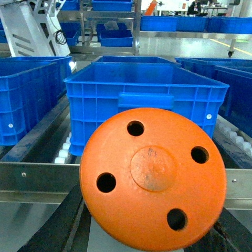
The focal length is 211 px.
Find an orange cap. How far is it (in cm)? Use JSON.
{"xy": [154, 179], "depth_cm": 6.4}
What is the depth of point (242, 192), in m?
0.432
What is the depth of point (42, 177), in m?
0.415
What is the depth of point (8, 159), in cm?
41.5
